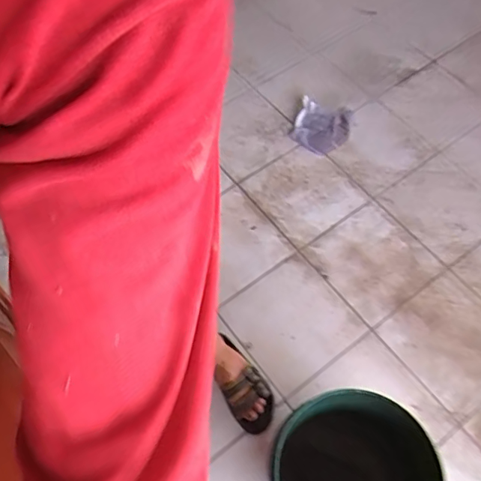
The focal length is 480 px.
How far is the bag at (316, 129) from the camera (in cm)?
158.5
